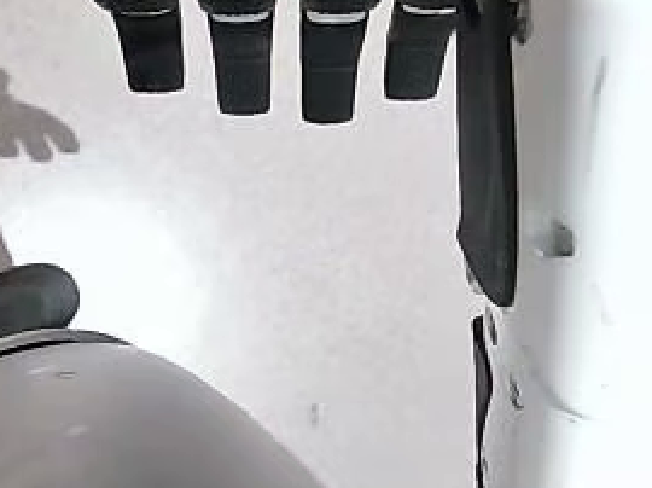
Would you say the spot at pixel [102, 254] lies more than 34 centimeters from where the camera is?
yep
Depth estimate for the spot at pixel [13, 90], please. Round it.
about 54 centimeters
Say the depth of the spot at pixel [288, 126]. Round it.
about 62 centimeters
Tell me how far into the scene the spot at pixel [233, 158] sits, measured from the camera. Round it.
about 61 centimeters
